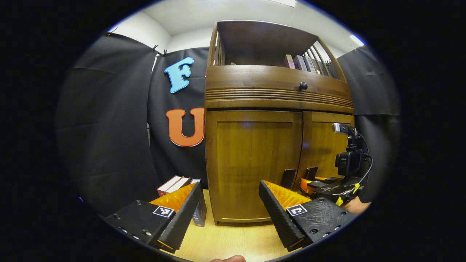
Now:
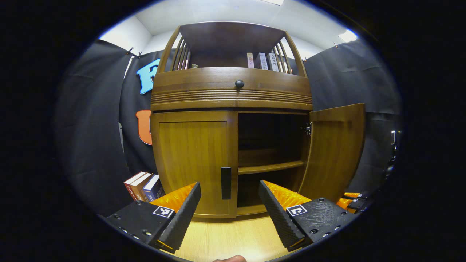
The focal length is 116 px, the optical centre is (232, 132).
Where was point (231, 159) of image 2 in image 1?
[292, 161]
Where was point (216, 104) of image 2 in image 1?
[282, 105]
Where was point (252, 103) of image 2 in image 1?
[312, 106]
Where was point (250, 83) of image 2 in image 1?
[309, 85]
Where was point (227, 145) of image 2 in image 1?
[291, 146]
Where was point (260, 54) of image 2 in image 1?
[298, 57]
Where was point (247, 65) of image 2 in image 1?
[289, 67]
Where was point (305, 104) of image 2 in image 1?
[349, 108]
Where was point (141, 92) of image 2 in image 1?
[171, 91]
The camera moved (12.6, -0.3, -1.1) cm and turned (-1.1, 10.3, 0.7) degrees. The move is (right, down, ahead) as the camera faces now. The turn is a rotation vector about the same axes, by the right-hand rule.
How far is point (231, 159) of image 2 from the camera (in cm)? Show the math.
Match in image 1: (292, 161)
Lens distortion: too large to triangulate
Depth by eye ≈ 34.2 cm
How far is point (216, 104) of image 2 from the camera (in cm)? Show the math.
Match in image 1: (282, 105)
Lens distortion: too large to triangulate
Depth by eye ≈ 31.3 cm
